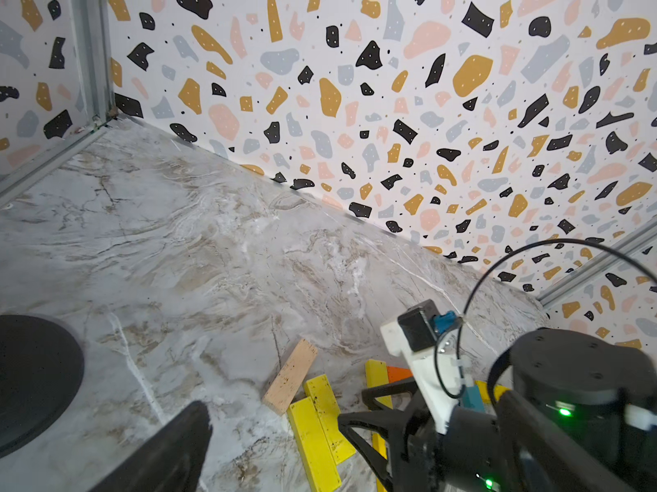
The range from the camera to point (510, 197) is 622 millimeters.
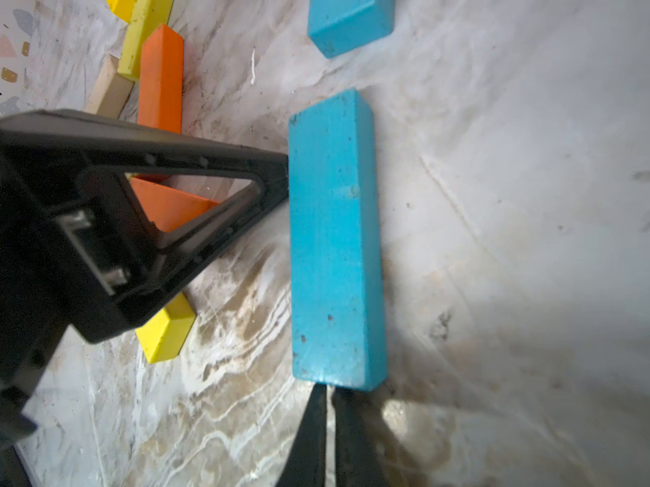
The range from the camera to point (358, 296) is 81 millimeters.
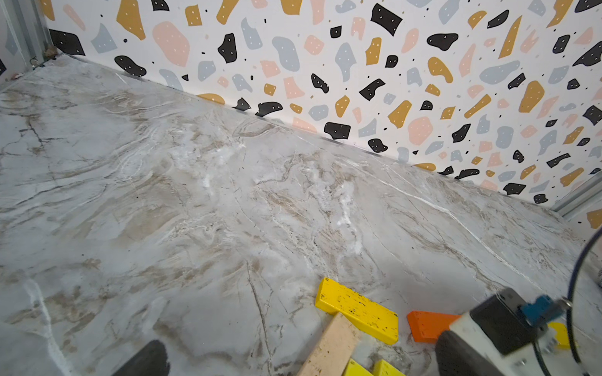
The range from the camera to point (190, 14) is 412 millimeters.
